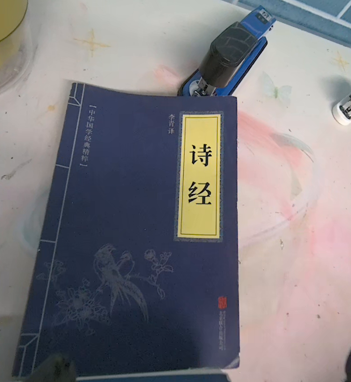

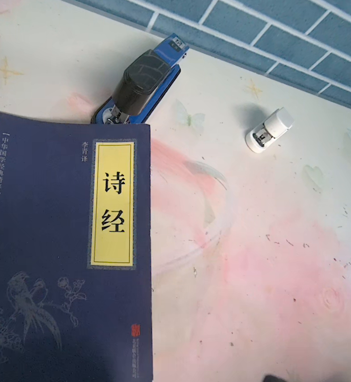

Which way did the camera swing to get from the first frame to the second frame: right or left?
right
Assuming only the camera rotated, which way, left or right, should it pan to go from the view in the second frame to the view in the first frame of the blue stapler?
left
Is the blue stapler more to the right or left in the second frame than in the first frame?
left
